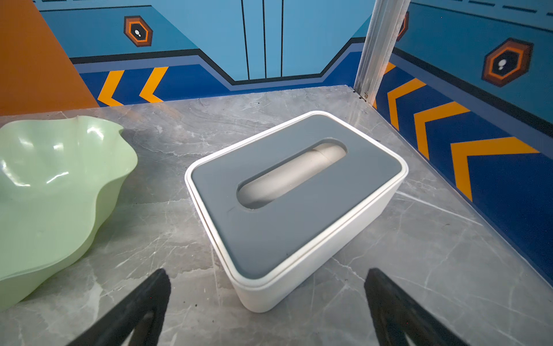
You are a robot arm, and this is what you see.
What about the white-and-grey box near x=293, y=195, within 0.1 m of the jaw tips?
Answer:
yep
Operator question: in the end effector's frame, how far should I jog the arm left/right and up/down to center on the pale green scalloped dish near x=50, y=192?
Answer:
left: 0.260 m, then down: 0.041 m
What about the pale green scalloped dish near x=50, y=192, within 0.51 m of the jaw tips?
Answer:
yep
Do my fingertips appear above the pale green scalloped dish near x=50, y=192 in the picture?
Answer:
nope
